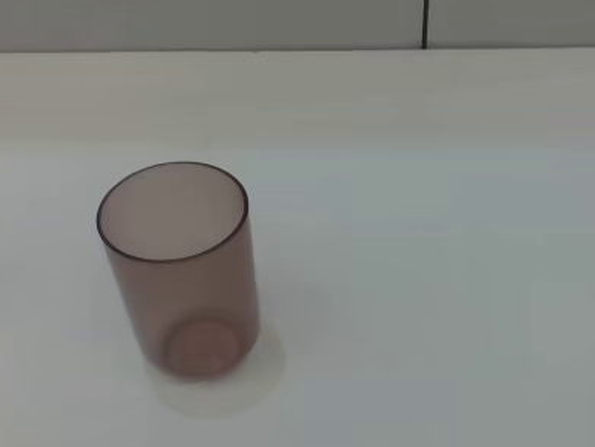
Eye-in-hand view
camera to pixel <59, 52> distance pls
Tell me briefly.
Maybe 70.0 centimetres.

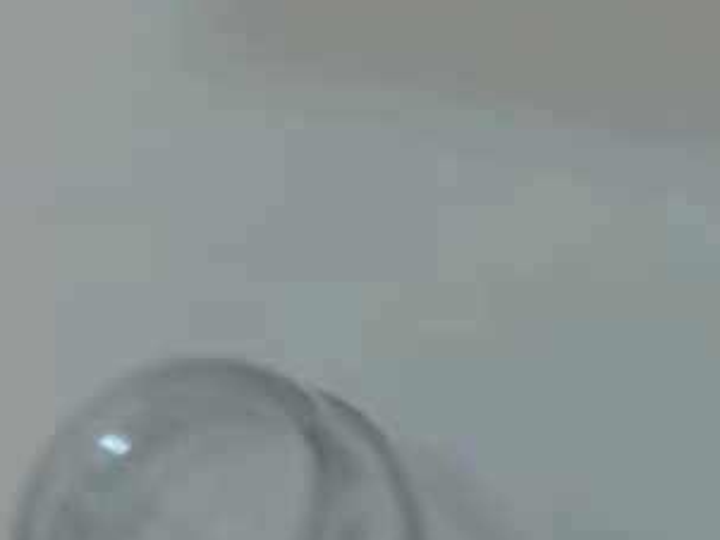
camera to pixel <474, 156> distance pls
Tell me briefly.
Maybe 38.1 centimetres.

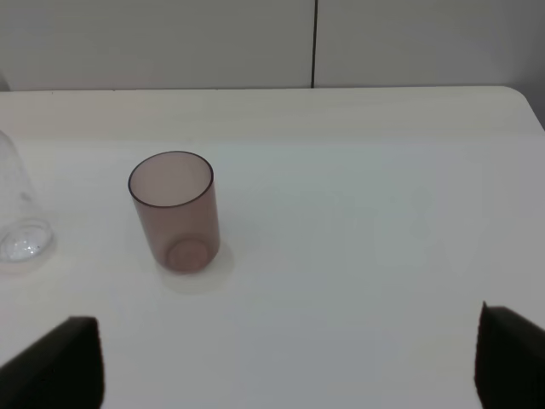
camera to pixel <195, 118> distance pls
Tell me briefly.
Maybe 62.1 centimetres.

